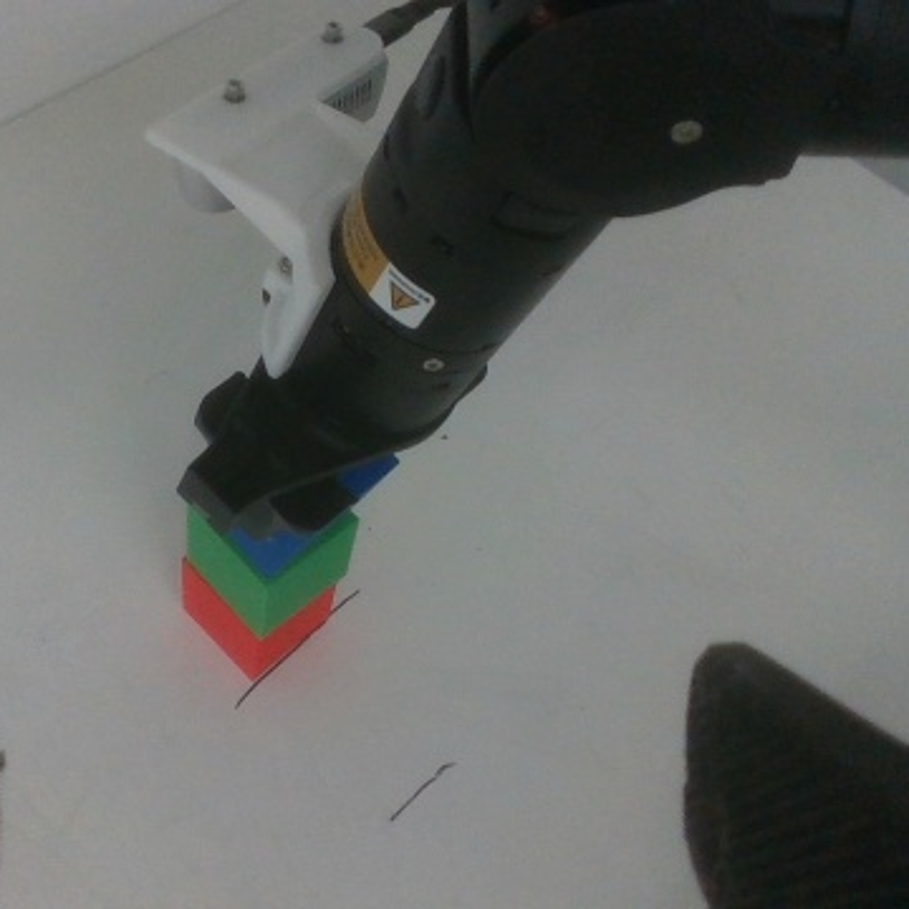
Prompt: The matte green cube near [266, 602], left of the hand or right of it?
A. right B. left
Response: B

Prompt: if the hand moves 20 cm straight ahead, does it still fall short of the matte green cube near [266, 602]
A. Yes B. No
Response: A

